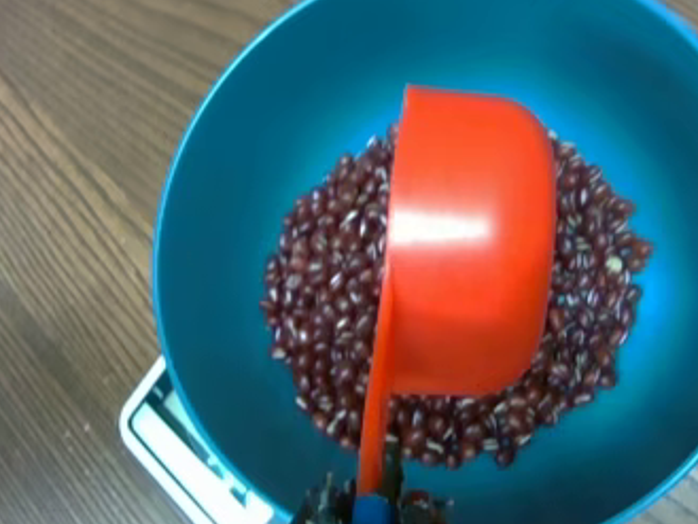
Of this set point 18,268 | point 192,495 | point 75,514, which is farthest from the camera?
point 18,268

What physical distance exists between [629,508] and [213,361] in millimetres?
123

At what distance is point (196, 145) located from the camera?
212mm

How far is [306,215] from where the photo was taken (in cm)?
24.6

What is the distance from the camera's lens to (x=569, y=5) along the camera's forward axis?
19.6cm

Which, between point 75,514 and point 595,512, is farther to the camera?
point 75,514

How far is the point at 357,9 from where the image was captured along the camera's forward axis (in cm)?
21.4

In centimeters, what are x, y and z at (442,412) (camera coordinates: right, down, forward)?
(3.1, 4.9, 22.1)

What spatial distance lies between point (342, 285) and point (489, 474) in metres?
0.077

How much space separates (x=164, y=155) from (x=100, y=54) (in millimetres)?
72

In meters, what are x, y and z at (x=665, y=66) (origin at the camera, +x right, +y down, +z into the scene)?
(0.087, -0.054, 0.185)

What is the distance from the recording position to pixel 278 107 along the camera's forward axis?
9.01 inches

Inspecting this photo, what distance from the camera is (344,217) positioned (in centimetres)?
24.0

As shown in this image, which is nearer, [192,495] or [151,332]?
[192,495]

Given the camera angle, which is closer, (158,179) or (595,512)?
(595,512)

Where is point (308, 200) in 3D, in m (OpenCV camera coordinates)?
(-0.014, -0.022, 0.249)

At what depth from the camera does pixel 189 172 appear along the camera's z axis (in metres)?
0.213

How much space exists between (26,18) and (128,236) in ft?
0.481

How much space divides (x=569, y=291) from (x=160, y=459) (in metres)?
0.178

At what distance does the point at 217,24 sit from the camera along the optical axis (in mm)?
345

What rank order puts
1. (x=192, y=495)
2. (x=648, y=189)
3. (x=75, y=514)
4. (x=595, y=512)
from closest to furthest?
(x=595, y=512) → (x=648, y=189) → (x=192, y=495) → (x=75, y=514)

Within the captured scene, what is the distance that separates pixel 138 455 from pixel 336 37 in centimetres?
18.7

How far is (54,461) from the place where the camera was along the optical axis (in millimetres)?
318
